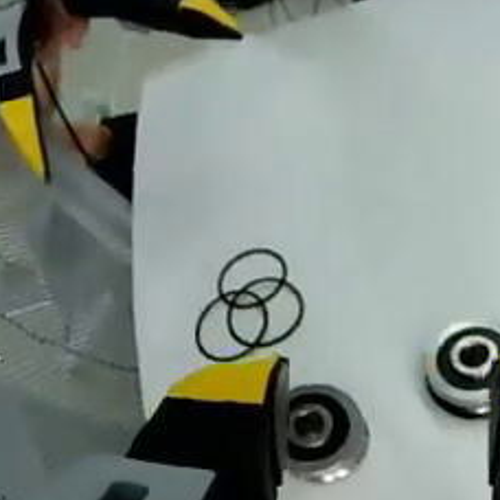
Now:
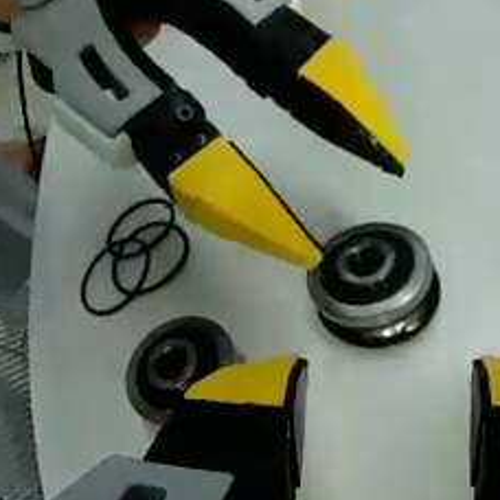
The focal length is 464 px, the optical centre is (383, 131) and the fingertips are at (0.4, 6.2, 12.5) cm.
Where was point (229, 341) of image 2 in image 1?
[356, 410]
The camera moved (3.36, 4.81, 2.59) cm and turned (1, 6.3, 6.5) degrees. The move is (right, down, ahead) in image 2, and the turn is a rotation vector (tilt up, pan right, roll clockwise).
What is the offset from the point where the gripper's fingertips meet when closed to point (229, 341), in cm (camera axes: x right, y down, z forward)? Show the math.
In image 1: (356, 410)
Lens distortion: too large to triangulate
Estimated depth ≈ 13.1 cm
Right of the camera ≈ -4.9 cm
Down from the camera ≈ 6.6 cm
Offset = (right, down, depth) − fingertips = (-4.9, 6.6, 13.1) − (0.4, 6.2, 12.5) = (-5.3, 0.4, 0.6) cm
Would the fingertips close on that exact spot? no
